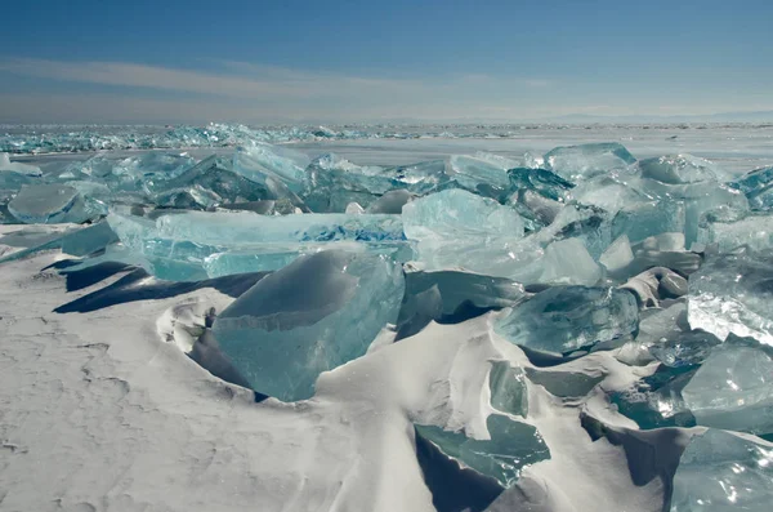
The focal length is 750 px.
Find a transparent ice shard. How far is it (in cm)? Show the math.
Position in the image: (249, 237)
Opposite edges: (120, 237), (403, 237)
Span in pixels = 403 − 120 = 283 px
Physical span ≈ 140.0 cm
Depth = focal length × physical span / span in pixels = 750 × 140.0 / 283 = 371.0 cm
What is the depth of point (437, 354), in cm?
270.4
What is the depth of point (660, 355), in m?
2.695
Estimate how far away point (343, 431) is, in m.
2.333
